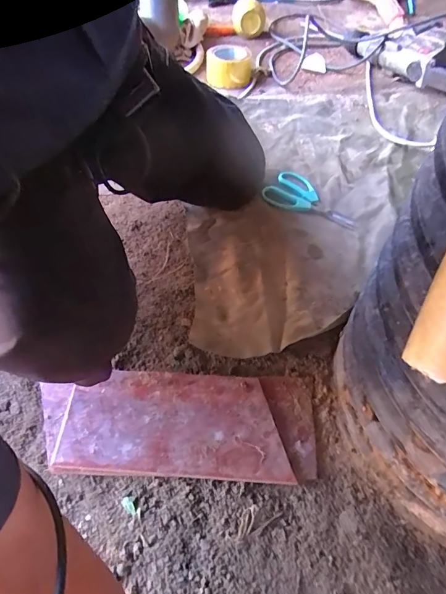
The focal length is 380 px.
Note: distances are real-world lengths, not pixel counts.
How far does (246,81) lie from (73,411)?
2.846ft

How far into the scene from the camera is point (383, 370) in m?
0.32

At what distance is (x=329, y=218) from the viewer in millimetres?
682

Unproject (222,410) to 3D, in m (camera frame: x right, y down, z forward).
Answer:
(0.000, 0.139, 0.461)

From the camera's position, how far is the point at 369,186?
72.8cm

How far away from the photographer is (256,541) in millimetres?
396

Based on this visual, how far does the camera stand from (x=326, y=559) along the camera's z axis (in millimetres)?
387

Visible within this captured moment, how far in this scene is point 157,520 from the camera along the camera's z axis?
40.6cm

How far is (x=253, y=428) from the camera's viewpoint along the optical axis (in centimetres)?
44.8

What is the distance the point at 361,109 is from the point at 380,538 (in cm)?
85.1

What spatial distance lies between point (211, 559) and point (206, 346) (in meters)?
0.23

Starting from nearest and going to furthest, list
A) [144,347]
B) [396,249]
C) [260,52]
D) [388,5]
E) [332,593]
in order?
[396,249] < [332,593] < [144,347] < [260,52] < [388,5]

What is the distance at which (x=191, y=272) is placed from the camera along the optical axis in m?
0.61

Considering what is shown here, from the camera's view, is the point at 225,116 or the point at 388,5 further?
the point at 388,5

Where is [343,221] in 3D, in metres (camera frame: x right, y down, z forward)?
(0.217, -0.136, 0.679)

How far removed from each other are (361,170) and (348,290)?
30.7 cm

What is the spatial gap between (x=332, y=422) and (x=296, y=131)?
63.7 centimetres

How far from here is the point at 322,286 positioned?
59.1 cm

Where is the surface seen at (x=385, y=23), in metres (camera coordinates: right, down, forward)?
(0.503, -0.847, 1.161)

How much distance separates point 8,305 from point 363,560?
41.2cm

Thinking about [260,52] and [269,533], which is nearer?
[269,533]

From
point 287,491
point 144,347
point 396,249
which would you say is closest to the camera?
point 396,249
